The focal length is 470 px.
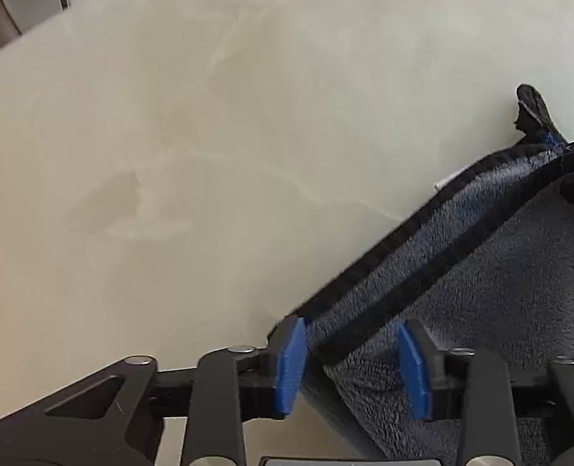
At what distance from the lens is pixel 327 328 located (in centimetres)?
18.3

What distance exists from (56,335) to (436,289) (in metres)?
0.178

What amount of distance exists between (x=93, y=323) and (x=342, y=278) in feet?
0.390

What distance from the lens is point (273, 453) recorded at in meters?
0.173

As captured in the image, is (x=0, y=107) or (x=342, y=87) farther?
(x=0, y=107)

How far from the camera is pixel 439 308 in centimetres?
18.3

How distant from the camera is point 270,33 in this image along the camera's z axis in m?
0.299

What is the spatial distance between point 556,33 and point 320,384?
0.282 m

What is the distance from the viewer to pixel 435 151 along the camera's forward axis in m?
0.234

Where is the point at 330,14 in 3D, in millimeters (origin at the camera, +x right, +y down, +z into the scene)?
(27, -150, 304)

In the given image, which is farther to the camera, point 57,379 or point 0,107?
point 0,107

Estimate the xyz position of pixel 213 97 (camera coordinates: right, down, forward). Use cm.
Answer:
(-4.5, -8.0, 27.5)

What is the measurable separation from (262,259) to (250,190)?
39mm

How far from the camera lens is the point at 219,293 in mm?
210

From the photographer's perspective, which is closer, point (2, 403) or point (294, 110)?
point (2, 403)

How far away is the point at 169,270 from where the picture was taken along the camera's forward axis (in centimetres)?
21.9

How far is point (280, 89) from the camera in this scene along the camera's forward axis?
0.270 metres

